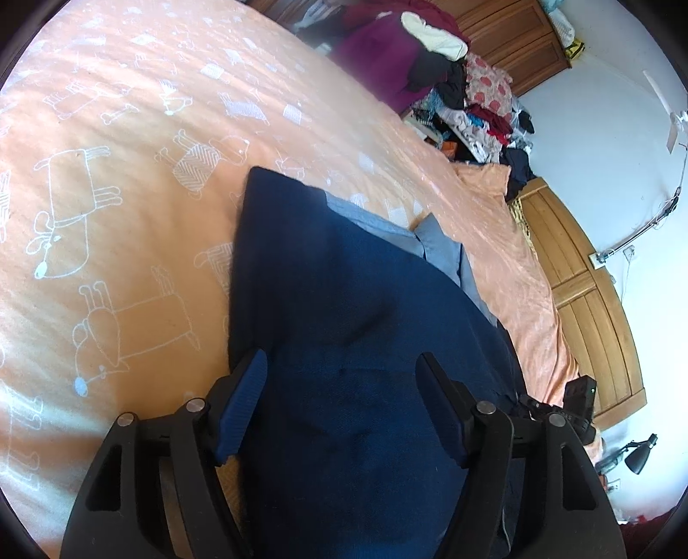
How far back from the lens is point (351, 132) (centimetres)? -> about 33.3 centimetres
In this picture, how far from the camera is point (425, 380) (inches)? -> about 3.9 inches
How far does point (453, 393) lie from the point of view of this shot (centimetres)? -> about 8.2 centimetres
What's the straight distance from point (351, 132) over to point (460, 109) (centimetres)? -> about 137.1 centimetres
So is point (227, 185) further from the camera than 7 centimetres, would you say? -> yes
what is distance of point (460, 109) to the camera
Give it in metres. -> about 1.184 metres
